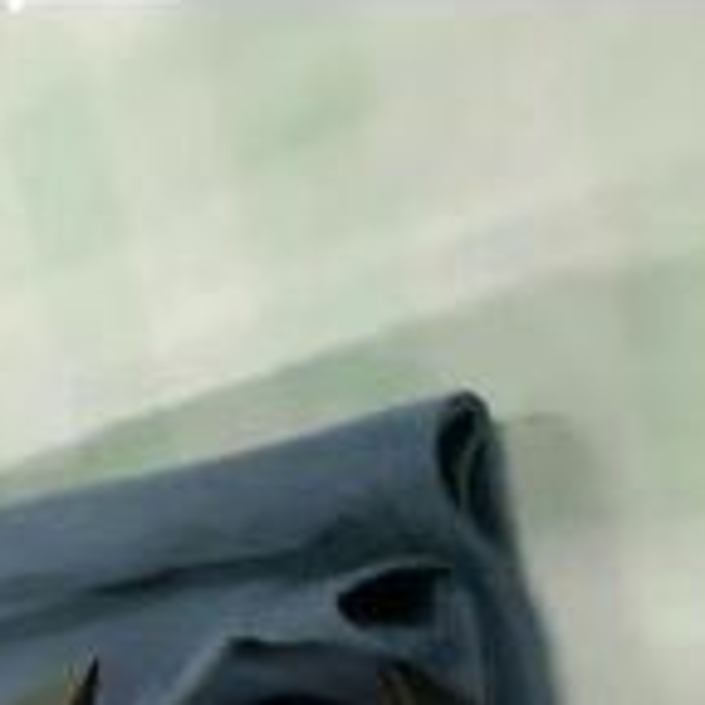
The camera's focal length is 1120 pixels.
How far from the point at [36, 237] is the point at [320, 604]? I need it in mm.

about 128 mm

Need to know the nearer one: the point at [36, 237] or the point at [697, 374].

the point at [697, 374]

Checking: how far is the point at [325, 570] from my camera right now? I need it in mm.

about 229 mm

What's the z-distance of the point at [320, 604] from the camera? I need it in mm.

about 224 mm

Estimate the distance between the camera and the point at [526, 575]. I need it in mm.

about 206 mm

What distance is the point at [634, 643] from the camera at? I need it in mm.

about 194 mm

Where along the depth axis is the point at [173, 545], counting from the camera? I need it in mm.

about 248 mm

